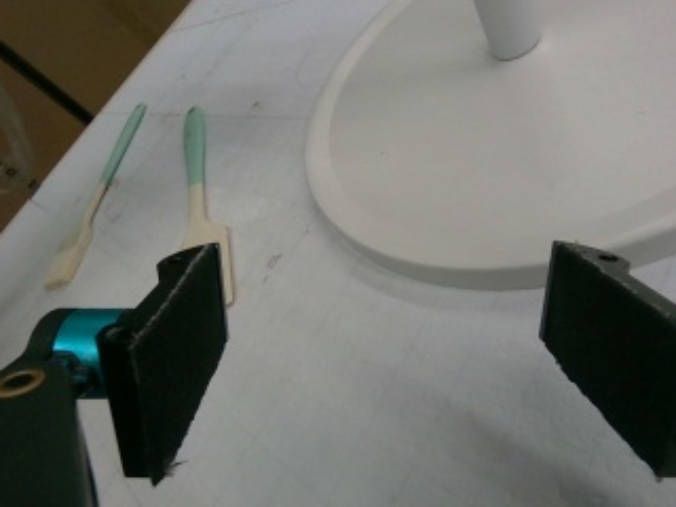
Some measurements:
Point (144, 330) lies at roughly 0.069 m from the camera.
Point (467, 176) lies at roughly 0.164 m from the camera.
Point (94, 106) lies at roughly 1.745 m from the camera.
